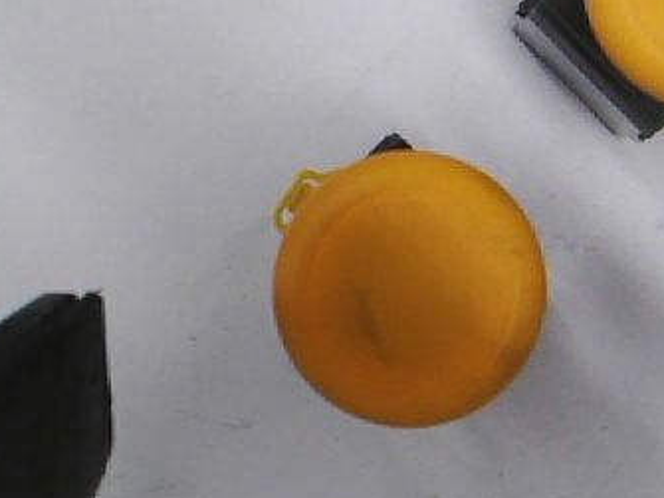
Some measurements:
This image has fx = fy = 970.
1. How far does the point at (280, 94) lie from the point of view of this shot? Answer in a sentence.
The depth is 207 mm.
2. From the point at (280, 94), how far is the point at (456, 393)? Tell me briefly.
Straight line: 93 mm.
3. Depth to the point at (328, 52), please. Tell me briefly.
205 mm or so.
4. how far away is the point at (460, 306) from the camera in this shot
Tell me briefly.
Around 134 mm.
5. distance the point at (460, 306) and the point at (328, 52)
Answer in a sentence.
It comes to 89 mm.
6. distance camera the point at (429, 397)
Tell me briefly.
136 mm from the camera.
